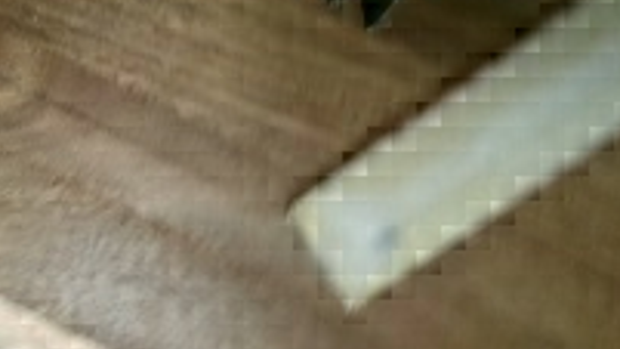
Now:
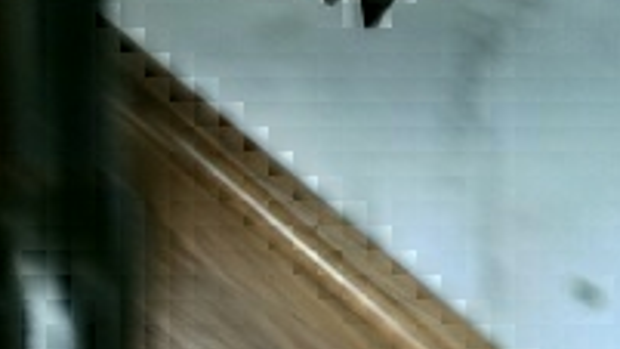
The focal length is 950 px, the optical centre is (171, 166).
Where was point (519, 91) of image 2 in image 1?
out of view
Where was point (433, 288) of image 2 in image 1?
out of view
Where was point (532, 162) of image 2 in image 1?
out of view
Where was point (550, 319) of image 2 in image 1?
out of view
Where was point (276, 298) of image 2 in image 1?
out of view
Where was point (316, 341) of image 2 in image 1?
out of view
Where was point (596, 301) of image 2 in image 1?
out of view
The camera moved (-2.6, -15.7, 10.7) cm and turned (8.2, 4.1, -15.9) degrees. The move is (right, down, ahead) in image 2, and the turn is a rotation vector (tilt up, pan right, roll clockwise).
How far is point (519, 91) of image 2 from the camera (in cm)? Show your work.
Same point in image 1: out of view, so can't triangulate
Depth by eye ≈ 22.9 cm
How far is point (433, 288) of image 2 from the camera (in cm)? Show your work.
Same point in image 1: out of view, so can't triangulate
Depth by eye ≈ 21.8 cm
